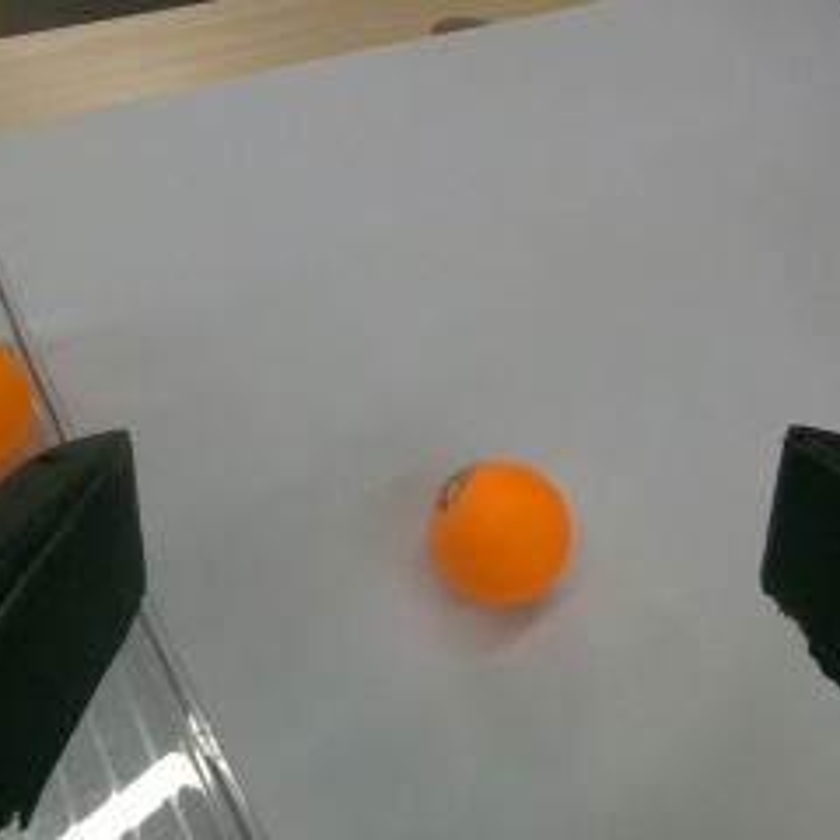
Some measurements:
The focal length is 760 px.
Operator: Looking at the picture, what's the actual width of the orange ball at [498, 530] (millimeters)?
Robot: 39 mm
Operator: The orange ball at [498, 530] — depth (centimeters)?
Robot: 19.8 cm
